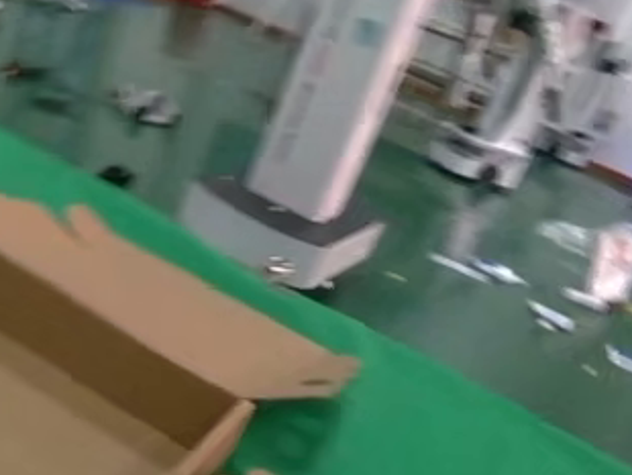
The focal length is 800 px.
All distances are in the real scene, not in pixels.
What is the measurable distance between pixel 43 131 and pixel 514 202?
10.592 ft

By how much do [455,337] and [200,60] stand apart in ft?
11.740

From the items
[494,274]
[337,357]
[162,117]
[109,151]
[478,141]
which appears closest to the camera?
[337,357]

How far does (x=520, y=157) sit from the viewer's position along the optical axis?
5.518 meters

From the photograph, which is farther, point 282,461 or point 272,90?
point 272,90

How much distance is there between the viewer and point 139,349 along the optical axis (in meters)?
0.505

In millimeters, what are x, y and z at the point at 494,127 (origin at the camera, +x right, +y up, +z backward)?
(1152, 719, -5461)

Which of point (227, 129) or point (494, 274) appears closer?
point (494, 274)

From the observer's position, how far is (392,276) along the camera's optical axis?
337.6 centimetres

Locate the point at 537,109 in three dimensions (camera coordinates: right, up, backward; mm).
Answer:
(1433, 840, -5499)

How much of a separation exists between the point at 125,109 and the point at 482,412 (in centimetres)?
376.7

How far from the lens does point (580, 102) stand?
21.212 ft

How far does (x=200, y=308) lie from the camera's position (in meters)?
0.672

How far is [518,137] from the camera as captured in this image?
5.539 meters

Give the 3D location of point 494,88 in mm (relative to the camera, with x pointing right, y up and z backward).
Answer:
(1150, 972, -5455)

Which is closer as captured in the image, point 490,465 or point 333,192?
point 490,465

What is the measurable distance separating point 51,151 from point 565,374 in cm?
222.9

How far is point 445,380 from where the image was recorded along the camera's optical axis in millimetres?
754

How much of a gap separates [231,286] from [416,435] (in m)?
0.224

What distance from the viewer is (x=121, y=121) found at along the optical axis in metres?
4.025

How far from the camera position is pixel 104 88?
4463 mm

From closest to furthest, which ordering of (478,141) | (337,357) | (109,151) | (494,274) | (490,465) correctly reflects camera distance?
1. (490,465)
2. (337,357)
3. (109,151)
4. (494,274)
5. (478,141)

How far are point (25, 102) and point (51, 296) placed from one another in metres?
3.524
